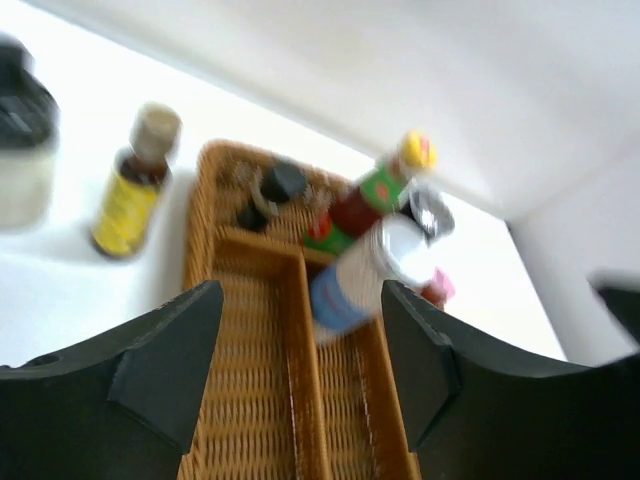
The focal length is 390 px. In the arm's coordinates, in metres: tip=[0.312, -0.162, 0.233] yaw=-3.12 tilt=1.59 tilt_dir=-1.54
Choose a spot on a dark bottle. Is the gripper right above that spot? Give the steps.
Dark bottle: at (118, 232)
Going straight down, the gripper lands at: (150, 426)
Offset right in the image ≈ -0.069 m
Offset up in the image ≈ 0.125 m
Image right, in the arm's axes = (cos(yaw), sin(yaw)) = (cos(-3.12), sin(-3.12)) = (-1.000, -0.022)
Image up, in the arm's axes = (-sin(yaw), cos(yaw)) = (0.022, -1.000)
Move = offset right × image right + offset up × image up = -0.069 × (-1.000, -0.022) + 0.125 × (0.022, -1.000) = (0.072, -0.123) m
Goal = tip + move = (0.312, -0.162) + (0.072, -0.123) = (0.384, -0.285) m
Length of the move = √(0.072² + (-0.123)²) = 0.143 m
Lined up (within 0.02 m)? 0.143 ≥ 0.02, so no
